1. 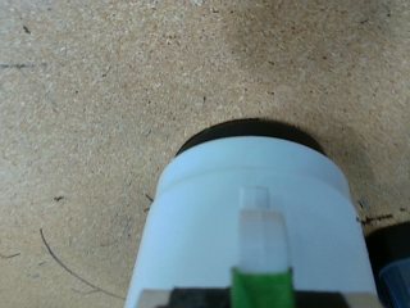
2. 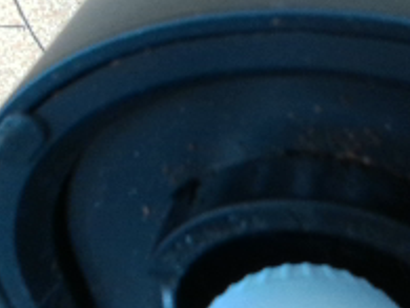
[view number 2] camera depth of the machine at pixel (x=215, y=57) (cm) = 8
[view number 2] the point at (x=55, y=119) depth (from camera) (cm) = 9
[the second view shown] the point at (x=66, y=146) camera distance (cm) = 10
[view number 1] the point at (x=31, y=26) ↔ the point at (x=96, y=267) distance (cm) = 27
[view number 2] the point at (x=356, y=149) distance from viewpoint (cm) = 9
